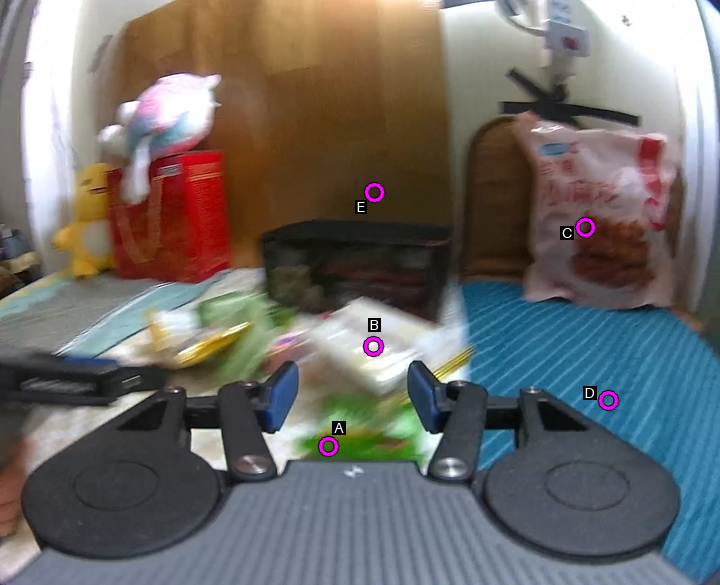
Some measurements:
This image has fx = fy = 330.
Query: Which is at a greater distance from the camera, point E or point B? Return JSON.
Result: {"value": "point E"}
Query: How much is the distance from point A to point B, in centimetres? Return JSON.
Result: {"value_cm": 6.4}
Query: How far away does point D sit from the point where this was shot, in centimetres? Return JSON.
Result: {"value_cm": 18.6}
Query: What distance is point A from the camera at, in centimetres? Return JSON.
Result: {"value_cm": 16.7}
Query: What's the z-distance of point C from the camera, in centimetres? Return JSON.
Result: {"value_cm": 27.9}
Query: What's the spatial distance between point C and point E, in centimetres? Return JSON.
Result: {"value_cm": 25.7}
